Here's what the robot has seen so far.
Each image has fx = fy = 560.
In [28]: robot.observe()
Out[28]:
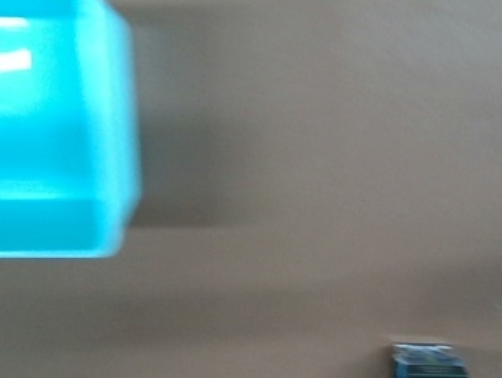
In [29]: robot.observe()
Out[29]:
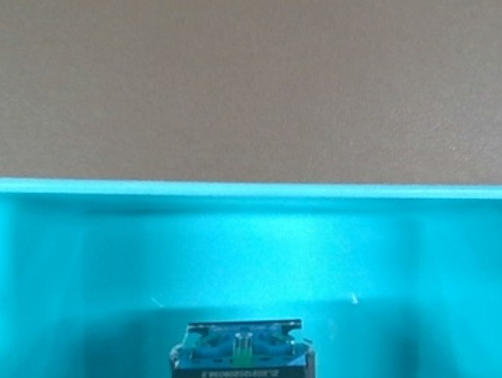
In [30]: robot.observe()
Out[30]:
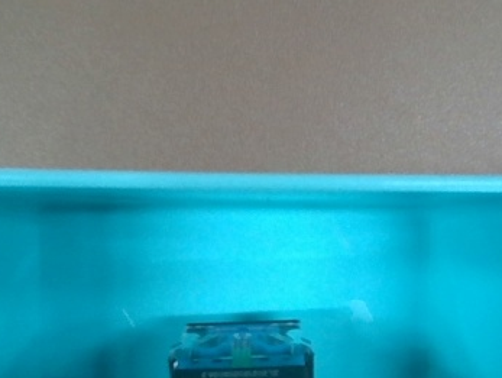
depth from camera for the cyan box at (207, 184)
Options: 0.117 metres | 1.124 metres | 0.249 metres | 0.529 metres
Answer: 0.117 metres
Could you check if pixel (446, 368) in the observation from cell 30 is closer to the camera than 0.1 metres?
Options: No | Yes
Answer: No
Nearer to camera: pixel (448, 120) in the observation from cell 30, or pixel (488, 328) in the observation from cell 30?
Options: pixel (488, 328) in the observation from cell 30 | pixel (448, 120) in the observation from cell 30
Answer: pixel (488, 328) in the observation from cell 30
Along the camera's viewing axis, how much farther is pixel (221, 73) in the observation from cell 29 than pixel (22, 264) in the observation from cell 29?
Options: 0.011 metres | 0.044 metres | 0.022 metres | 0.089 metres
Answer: 0.044 metres
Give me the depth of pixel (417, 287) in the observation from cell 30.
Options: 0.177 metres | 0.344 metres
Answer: 0.177 metres
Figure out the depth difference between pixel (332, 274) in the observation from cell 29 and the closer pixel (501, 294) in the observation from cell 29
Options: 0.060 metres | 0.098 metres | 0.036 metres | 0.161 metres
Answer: 0.060 metres
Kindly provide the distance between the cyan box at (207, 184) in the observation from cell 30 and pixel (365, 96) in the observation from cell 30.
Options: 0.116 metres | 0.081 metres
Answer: 0.081 metres
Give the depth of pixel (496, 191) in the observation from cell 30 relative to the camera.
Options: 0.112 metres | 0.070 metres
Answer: 0.112 metres
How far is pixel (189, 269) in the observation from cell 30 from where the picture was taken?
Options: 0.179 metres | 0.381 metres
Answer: 0.179 metres
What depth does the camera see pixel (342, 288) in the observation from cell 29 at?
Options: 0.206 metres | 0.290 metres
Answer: 0.206 metres
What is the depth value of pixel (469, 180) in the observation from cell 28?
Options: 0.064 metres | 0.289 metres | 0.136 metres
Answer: 0.289 metres
